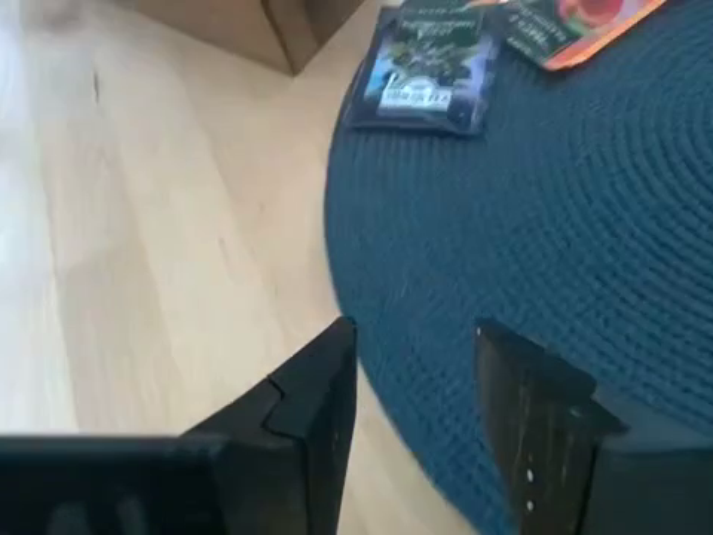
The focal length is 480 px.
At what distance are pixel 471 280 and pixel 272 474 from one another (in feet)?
0.480

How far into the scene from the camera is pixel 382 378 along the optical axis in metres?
0.175

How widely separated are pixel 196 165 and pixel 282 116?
0.167 ft

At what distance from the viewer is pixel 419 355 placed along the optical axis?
0.174 meters

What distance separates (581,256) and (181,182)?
191 millimetres

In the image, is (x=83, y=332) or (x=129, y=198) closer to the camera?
(x=83, y=332)

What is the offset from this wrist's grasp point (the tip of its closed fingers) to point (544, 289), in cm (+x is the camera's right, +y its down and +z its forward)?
(5.3, -1.0, 6.4)

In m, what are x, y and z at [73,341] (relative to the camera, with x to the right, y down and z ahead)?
(-0.128, 0.033, 0.224)

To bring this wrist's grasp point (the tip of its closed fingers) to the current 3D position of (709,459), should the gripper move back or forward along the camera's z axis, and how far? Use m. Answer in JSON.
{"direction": "back", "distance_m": 0.067}

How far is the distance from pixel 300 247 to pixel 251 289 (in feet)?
0.090

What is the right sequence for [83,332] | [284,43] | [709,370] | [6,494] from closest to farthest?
[6,494] → [709,370] → [83,332] → [284,43]

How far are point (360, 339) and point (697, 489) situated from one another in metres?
0.144

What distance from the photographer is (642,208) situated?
0.576ft

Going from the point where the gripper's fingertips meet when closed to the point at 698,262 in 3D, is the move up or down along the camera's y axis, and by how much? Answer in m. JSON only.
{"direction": "up", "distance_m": 0.019}

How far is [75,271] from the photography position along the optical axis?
0.242 metres

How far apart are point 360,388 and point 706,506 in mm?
140

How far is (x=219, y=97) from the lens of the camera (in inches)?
10.58

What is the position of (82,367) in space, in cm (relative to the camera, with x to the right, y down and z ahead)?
(-12.0, 4.4, 21.6)

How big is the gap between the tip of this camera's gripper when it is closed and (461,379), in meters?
0.065

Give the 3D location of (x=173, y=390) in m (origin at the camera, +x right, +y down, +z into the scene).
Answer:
(-0.074, 0.050, 0.199)

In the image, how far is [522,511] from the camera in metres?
0.082

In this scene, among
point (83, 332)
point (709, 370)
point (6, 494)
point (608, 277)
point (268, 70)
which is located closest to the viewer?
point (6, 494)

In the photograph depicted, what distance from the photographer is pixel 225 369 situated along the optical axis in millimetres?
197

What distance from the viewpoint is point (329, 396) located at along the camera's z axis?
0.229 feet

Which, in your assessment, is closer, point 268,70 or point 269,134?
point 269,134

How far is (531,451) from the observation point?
0.254ft

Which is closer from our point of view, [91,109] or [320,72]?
[320,72]
